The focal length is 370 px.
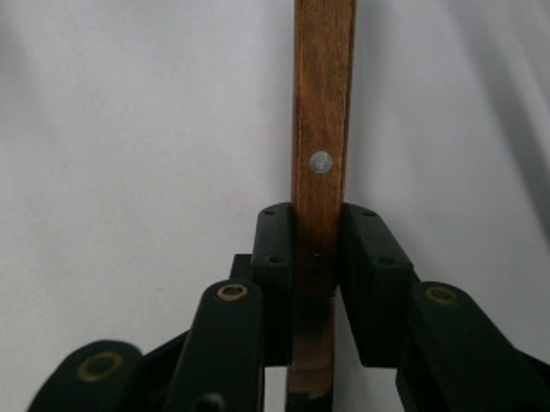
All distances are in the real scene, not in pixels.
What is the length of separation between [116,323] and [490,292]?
0.387ft

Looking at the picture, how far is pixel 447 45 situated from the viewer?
0.374 ft

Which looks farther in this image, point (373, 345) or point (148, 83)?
point (148, 83)

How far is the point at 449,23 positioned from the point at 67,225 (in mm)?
138

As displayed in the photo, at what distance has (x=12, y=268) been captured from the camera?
0.411 ft

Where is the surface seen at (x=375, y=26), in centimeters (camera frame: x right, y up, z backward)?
(3.1, 5.6, -11.6)

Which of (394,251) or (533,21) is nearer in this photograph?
(394,251)

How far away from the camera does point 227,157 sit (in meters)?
0.12

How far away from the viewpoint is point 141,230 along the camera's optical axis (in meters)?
0.12

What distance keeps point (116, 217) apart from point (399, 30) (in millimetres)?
108

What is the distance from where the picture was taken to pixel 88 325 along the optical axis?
123 millimetres

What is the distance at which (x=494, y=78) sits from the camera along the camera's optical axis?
0.11 meters

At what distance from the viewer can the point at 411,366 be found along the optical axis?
2.58 inches

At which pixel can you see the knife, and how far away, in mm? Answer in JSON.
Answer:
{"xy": [320, 129], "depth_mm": 85}

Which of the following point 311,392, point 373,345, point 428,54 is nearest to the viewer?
point 373,345

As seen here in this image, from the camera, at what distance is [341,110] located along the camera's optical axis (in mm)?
85

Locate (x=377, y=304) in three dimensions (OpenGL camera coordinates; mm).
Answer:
(19, -19, -70)

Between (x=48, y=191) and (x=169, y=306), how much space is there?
0.06 m
